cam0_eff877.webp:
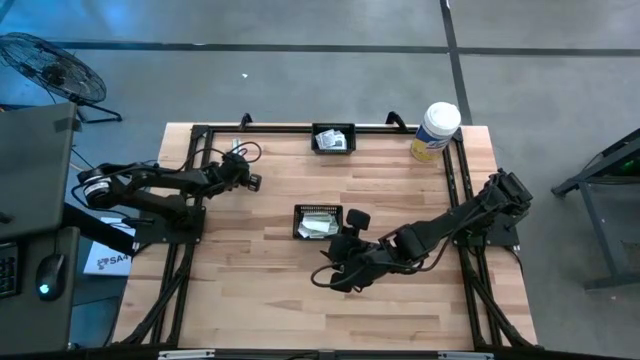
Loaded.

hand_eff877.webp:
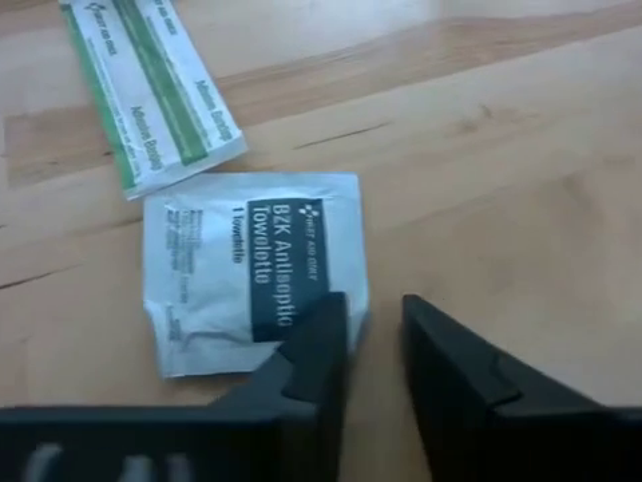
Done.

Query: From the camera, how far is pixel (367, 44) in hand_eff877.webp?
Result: 120 millimetres
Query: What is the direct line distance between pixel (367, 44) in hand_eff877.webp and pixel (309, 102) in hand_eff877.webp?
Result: 24 millimetres
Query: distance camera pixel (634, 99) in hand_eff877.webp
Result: 109 millimetres
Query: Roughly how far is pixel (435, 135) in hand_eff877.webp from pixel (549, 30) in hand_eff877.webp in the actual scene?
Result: 46 millimetres
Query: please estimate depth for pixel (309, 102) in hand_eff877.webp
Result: 116 millimetres
